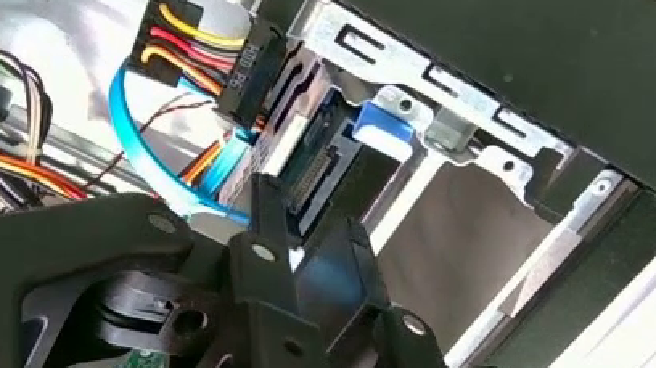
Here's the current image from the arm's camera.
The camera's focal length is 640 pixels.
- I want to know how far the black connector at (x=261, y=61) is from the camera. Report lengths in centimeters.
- 14.5 cm
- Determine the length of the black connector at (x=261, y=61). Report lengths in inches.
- 0.9 in
